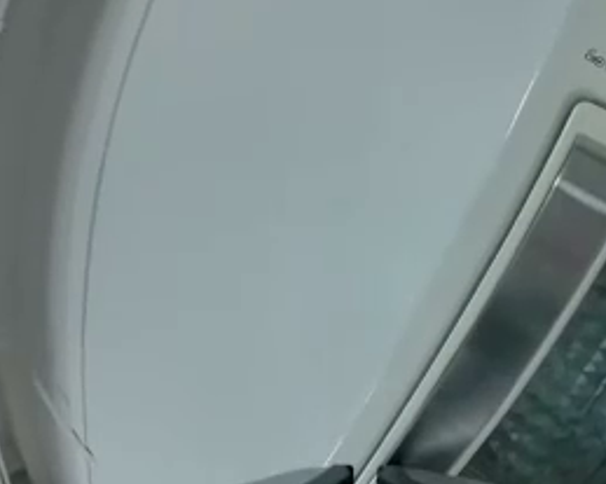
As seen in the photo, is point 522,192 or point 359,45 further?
point 359,45

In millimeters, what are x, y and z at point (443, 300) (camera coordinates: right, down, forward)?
(55, 22, 129)

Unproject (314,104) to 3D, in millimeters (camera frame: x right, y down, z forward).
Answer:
(17, -249, 630)

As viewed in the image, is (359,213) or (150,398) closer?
(359,213)

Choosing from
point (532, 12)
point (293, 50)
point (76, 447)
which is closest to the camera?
point (532, 12)

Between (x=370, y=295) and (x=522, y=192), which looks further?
(x=370, y=295)

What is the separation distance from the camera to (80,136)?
124.1 centimetres

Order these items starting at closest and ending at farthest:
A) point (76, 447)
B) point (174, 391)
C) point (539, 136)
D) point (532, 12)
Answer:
point (539, 136), point (532, 12), point (174, 391), point (76, 447)

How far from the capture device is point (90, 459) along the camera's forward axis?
1.456 metres

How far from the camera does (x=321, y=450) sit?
0.643 metres

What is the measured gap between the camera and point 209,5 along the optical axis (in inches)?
31.66

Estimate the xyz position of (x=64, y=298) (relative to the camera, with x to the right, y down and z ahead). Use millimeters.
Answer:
(-1028, 206, 1397)

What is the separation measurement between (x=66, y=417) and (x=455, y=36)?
2.218 m

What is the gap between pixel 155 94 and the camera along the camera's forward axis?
0.924m

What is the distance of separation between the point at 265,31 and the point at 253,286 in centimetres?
52.3

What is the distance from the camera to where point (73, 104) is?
1.302 meters

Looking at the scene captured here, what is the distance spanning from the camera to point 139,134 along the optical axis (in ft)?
3.190

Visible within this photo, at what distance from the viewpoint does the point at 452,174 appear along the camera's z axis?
49.2cm

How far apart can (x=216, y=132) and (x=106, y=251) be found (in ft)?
2.019

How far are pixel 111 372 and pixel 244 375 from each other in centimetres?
71.4

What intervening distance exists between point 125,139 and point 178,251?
16.73 inches

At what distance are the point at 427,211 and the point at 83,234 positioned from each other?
1.215 m

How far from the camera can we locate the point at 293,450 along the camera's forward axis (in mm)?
685
